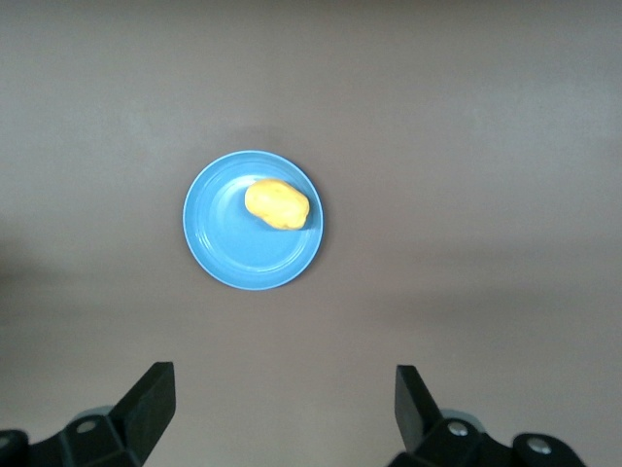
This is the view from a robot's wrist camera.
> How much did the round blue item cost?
The photo can't show what it cost.
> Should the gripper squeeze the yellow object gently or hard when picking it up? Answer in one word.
Gently
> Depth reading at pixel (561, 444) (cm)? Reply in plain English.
Pixel (561, 444) sits about 9.6 cm away.
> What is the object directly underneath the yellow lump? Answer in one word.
Plate
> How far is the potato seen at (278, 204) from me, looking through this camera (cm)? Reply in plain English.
50.2 cm from the camera.
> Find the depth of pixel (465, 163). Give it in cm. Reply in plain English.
Close to 54.3 cm.
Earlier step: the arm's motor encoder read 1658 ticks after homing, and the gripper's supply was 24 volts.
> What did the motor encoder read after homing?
1658 ticks
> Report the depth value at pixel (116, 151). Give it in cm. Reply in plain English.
Close to 55.2 cm.
